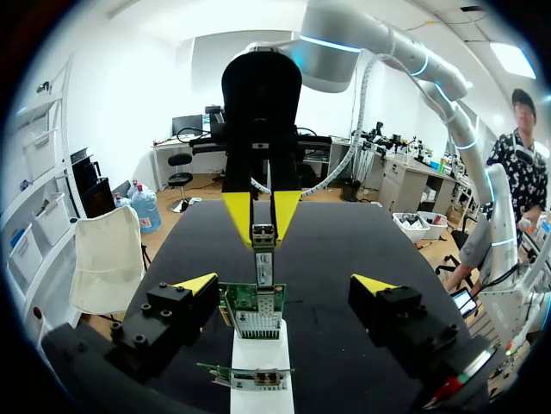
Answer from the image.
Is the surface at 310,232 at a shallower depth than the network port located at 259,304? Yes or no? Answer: No
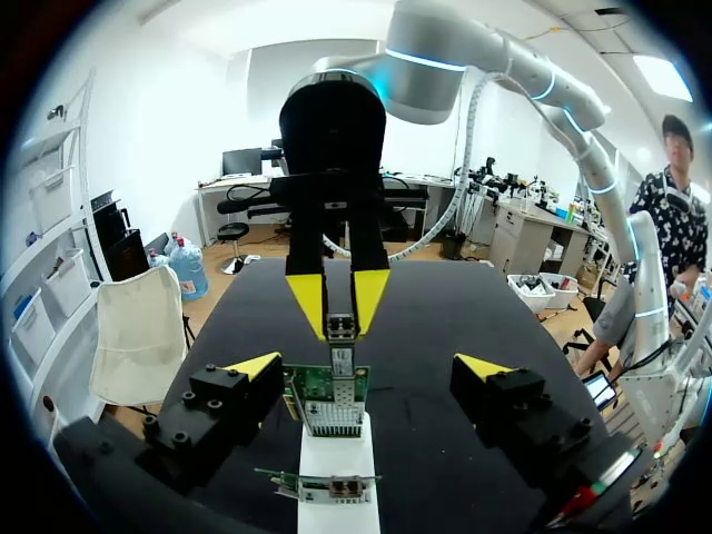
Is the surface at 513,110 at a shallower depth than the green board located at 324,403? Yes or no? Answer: No
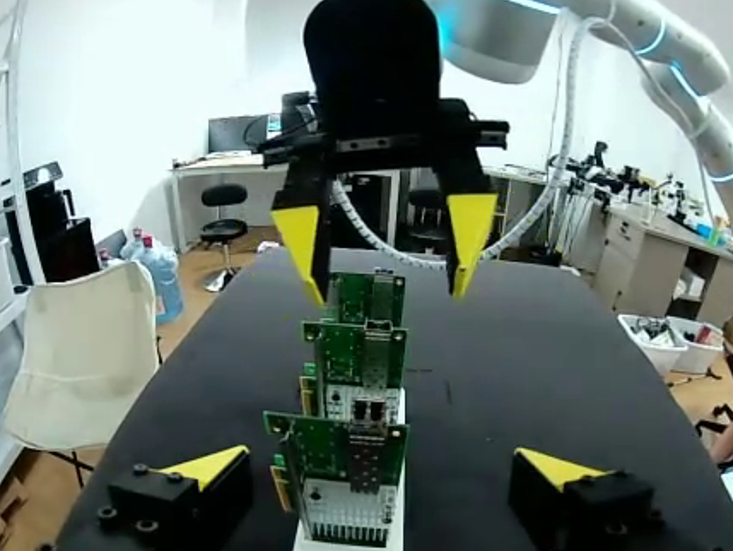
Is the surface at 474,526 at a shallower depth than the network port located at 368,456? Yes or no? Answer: No
